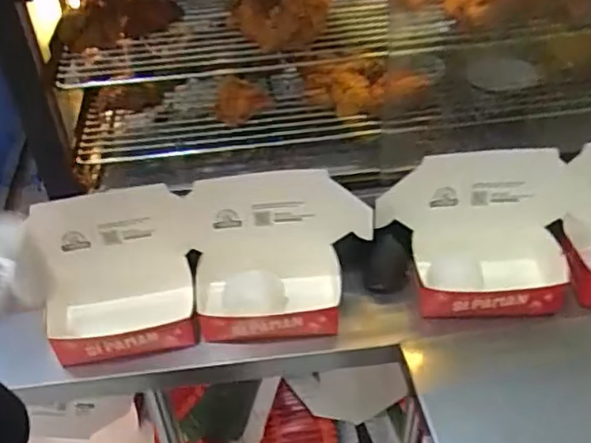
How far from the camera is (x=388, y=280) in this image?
861 millimetres

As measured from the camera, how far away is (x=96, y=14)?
87.2 cm

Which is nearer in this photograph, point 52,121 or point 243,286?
point 52,121

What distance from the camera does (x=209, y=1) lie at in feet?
2.95

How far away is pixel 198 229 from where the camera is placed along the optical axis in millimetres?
824

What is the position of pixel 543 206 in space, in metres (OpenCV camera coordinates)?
(0.325, -0.018, 0.830)

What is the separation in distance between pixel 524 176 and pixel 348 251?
0.798ft

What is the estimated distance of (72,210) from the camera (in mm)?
786

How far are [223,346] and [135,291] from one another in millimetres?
161

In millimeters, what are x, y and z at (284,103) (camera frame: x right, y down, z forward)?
(-17, -169, 900)

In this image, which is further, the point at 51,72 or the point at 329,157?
the point at 329,157

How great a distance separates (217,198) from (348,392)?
2.069 feet

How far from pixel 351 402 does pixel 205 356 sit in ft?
1.90

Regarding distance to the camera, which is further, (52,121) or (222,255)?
(222,255)

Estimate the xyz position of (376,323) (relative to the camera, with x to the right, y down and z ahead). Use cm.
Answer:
(10.4, 13.3, 80.4)

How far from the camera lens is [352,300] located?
2.703 ft

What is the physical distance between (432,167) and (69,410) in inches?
32.60

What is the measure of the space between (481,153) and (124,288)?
50.6 centimetres

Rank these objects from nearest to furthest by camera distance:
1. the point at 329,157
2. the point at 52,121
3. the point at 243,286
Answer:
1. the point at 52,121
2. the point at 243,286
3. the point at 329,157

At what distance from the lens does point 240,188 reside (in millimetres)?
800

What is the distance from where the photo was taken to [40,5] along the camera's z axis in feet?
3.58

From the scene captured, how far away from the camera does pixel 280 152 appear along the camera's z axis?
36.28 inches

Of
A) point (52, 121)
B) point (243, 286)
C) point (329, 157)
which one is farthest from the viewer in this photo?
point (329, 157)
